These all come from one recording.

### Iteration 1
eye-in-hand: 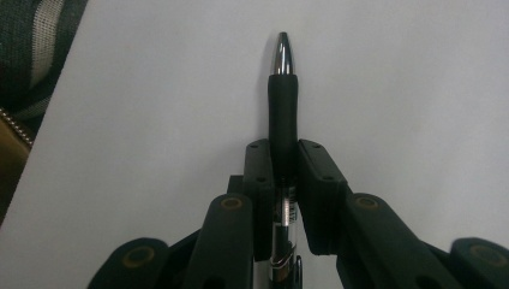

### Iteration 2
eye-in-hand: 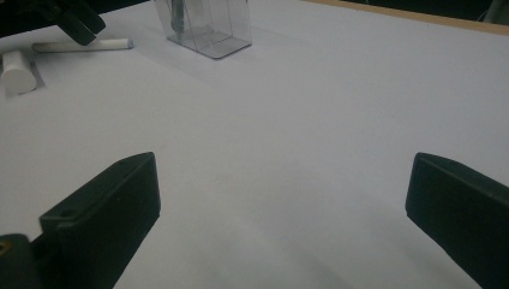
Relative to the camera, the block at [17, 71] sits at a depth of 272 mm.
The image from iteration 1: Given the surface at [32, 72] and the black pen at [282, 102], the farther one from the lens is the surface at [32, 72].
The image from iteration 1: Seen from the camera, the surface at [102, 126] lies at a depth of 101 mm.
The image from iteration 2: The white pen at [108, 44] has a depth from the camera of 352 mm.
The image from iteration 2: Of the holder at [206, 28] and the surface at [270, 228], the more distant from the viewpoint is the holder at [206, 28].
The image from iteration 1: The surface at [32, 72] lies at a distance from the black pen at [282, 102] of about 137 mm.
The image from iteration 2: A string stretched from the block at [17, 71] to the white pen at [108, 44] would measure 111 mm.
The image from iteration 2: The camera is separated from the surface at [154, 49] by 345 mm.
